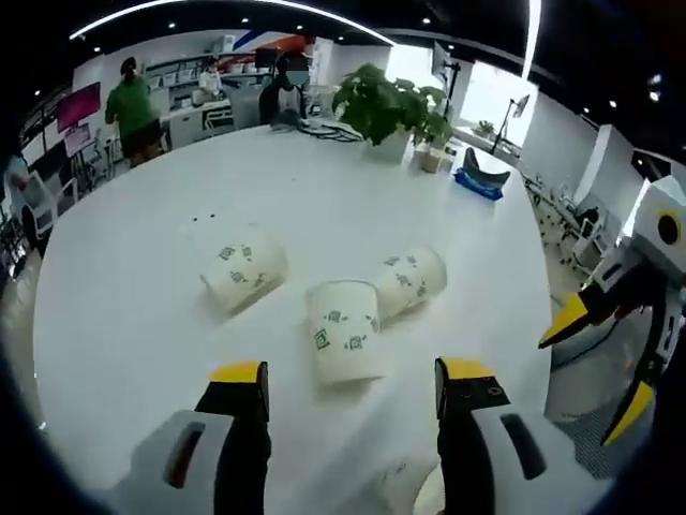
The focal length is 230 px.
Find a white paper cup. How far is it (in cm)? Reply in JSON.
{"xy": [413, 278], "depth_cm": 22.9}
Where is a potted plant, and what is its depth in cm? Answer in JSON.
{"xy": [384, 109], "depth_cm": 53.2}
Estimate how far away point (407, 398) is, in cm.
18.6
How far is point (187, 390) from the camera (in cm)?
15.0
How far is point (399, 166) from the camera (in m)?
0.64
